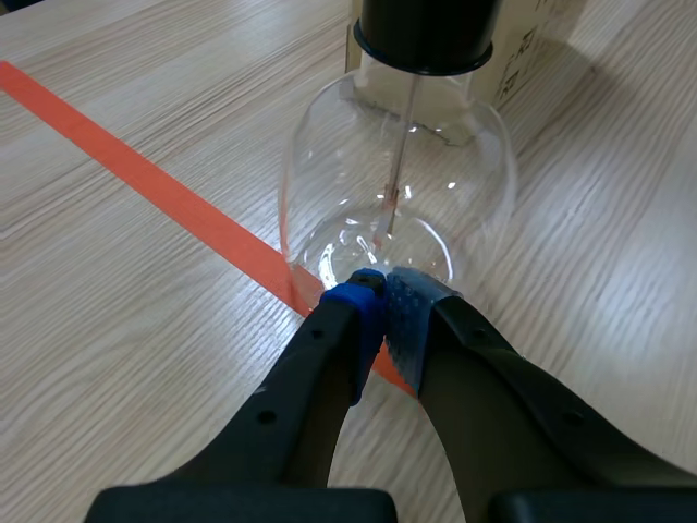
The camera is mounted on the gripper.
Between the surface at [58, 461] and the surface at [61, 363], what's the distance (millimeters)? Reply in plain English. Somewhere around 40mm.
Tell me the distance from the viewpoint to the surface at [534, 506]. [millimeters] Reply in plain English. Roughly 44mm.
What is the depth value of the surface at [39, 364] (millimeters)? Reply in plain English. Somewhere near 179mm.
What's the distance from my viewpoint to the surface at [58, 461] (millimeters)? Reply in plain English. Close to 160mm.
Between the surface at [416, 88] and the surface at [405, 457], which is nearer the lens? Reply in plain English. The nearer one is the surface at [416, 88].
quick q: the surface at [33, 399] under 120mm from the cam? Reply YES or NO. NO
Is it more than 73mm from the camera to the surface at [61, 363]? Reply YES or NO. YES
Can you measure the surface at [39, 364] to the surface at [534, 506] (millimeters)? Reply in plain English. Roughly 203mm in a straight line.
